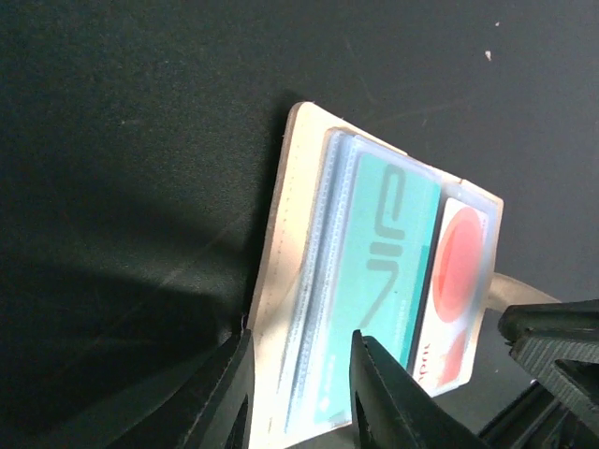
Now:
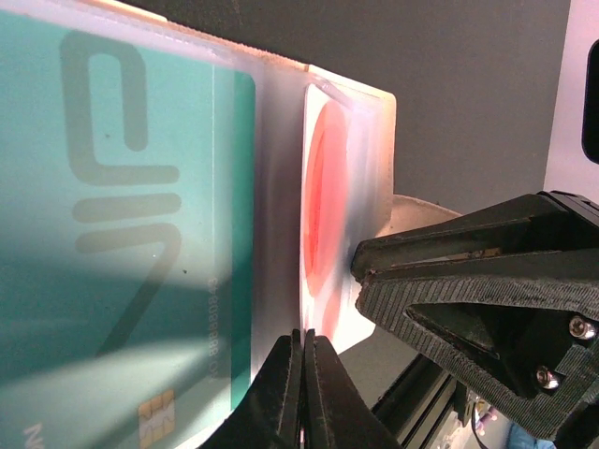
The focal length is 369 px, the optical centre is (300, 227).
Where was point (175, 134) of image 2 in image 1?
[408, 214]
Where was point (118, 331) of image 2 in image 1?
[366, 317]
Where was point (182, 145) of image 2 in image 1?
[409, 220]
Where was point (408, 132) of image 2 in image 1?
[506, 226]
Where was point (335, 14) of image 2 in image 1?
[475, 146]
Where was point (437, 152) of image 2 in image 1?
[523, 243]
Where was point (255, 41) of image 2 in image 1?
[436, 163]
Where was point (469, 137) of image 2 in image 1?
[548, 236]
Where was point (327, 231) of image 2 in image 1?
[456, 287]
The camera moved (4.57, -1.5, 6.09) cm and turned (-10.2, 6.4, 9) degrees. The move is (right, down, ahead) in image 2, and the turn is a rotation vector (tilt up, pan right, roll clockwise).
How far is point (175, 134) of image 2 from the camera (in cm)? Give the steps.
Match in image 1: (408, 214)
Lens distortion: small
Corrected for the turn = (408, 214) rotated by (10.2, -6.4, -9) degrees = (358, 135)
Shift in x = 358 - 175 = 183 px
Pixels from centre = 358 - 300 = 58 px
Depth = (focal length · move right - pixels from centre · move ahead) / shift = (369 · 4.57 - 58 · 6.09) / 183 = (1686.33 - 353.22) / 183 = 1333.11 / 183 = 7.3 cm
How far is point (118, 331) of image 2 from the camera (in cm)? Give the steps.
Match in image 1: (366, 317)
Lens distortion: small
Corrected for the turn = (366, 317) rotated by (10.2, -6.4, -9) degrees = (331, 241)
Shift in x = 331 - 118 = 213 px
Pixels from centre = 331 - 300 = 31 px
Depth = (focal length · move right - pixels from centre · move ahead) / shift = (369 · 4.57 - 31 · 6.09) / 213 = (1686.33 - 188.79) / 213 = 1497.54 / 213 = 7.0 cm
